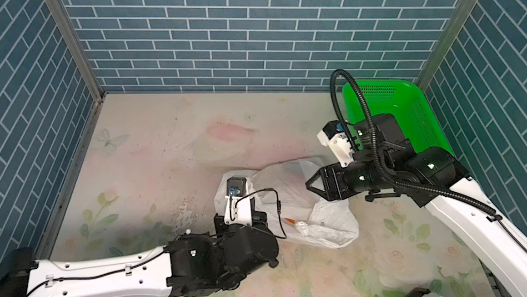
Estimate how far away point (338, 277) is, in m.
0.836
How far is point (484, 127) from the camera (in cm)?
93.4
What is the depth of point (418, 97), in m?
1.120
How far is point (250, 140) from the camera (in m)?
1.115
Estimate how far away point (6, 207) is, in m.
0.792
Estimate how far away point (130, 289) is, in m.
0.466
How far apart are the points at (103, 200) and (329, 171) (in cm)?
67.9
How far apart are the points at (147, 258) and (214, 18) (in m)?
0.762
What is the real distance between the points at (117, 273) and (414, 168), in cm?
44.4
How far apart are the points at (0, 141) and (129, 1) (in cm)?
51.4
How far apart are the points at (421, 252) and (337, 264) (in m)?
0.227
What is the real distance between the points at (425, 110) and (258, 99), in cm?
55.7
